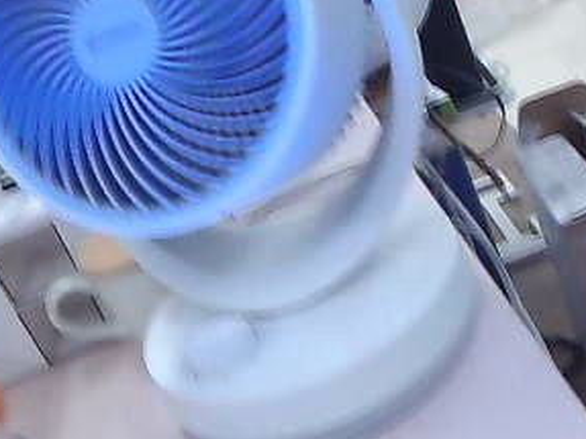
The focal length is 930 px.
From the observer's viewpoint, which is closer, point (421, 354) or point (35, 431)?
point (421, 354)

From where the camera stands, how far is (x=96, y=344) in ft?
2.370

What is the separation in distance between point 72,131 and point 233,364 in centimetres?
15.8

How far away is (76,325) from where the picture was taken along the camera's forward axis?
67.8cm

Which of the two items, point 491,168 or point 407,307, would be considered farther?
point 491,168

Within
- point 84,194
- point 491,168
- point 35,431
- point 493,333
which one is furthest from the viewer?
point 491,168

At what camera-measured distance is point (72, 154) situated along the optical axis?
46.3 cm

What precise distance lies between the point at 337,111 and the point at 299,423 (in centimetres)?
16.6

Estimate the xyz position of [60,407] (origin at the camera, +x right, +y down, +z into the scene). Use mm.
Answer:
(-166, 134, 663)

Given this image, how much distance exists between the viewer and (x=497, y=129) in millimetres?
1753

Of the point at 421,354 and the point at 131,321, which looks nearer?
the point at 421,354

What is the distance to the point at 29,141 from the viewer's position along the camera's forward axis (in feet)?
1.540

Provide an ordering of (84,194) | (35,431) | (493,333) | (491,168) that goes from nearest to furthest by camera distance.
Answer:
1. (84,194)
2. (493,333)
3. (35,431)
4. (491,168)

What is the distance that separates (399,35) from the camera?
505 mm

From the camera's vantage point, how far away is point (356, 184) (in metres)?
0.541

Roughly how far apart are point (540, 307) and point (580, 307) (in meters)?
0.337

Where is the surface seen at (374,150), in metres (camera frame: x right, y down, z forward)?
(0.047, -0.040, 0.534)

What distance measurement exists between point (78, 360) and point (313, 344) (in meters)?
0.273

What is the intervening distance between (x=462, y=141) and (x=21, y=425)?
3.974 feet

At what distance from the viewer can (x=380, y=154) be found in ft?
1.737

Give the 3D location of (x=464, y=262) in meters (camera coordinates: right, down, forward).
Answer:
(0.098, 0.024, 0.540)

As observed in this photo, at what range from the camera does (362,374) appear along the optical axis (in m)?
0.489

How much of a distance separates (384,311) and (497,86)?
4.416 ft
